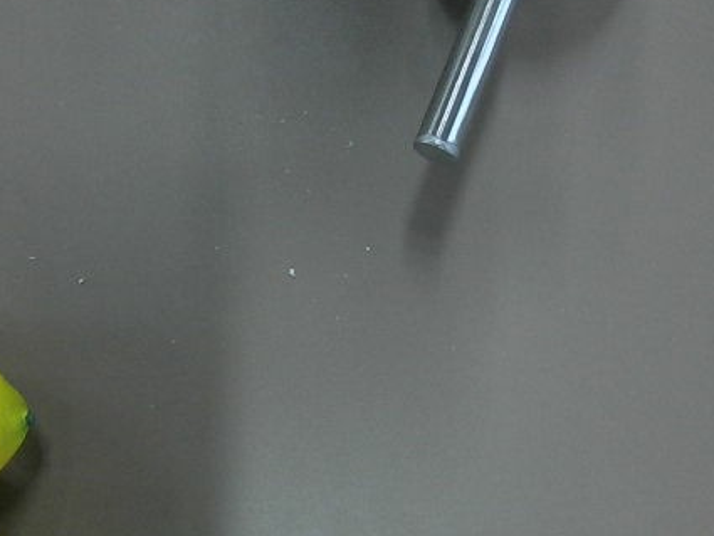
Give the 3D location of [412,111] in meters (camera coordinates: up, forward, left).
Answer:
(0.073, 0.367, -0.026)

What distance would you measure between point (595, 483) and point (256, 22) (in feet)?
0.877

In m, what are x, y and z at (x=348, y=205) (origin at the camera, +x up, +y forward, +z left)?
(0.029, 0.364, 0.004)

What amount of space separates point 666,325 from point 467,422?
0.342 ft

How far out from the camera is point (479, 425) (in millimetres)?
361

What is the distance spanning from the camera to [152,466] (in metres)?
0.355

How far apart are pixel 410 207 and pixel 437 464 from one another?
0.121 m

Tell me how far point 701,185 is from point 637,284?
56mm

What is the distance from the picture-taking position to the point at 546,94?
0.370 meters

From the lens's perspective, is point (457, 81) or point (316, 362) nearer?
point (457, 81)

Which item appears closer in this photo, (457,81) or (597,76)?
(457,81)

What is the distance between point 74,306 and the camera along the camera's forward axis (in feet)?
1.173

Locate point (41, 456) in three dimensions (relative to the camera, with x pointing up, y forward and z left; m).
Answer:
(-0.087, 0.353, 0.145)

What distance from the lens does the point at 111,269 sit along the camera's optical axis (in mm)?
359

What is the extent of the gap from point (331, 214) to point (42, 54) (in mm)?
153

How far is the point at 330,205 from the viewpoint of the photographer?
364 millimetres

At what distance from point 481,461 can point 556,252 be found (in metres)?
0.104

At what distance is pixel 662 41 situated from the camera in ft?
1.223

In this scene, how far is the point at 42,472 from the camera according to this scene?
0.353 m

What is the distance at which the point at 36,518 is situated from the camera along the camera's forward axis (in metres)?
0.352
